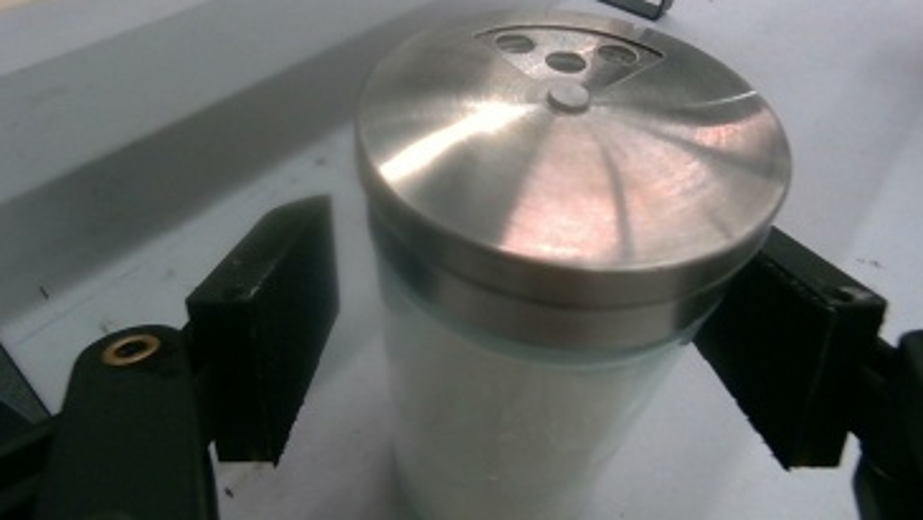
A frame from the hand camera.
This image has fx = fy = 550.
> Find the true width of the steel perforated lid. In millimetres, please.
41 millimeters.
